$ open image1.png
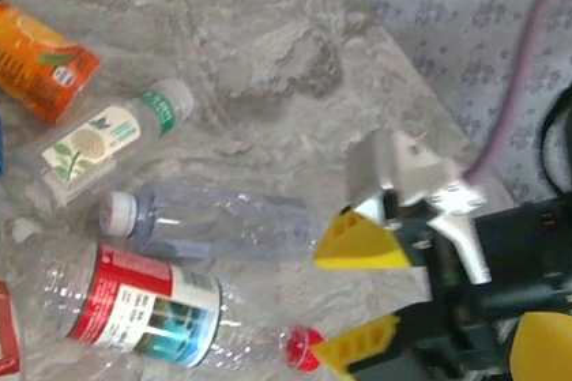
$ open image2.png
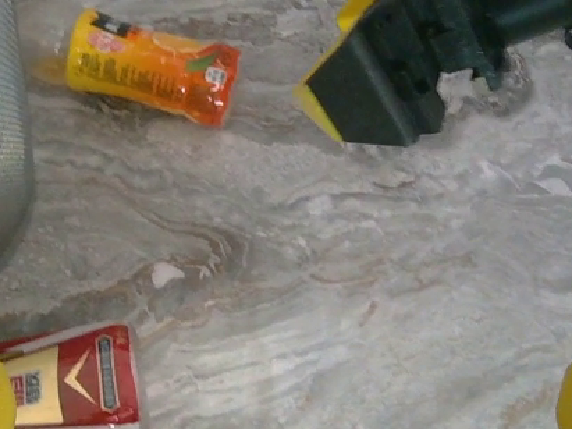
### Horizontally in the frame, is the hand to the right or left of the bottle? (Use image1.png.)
Right

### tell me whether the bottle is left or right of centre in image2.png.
Left

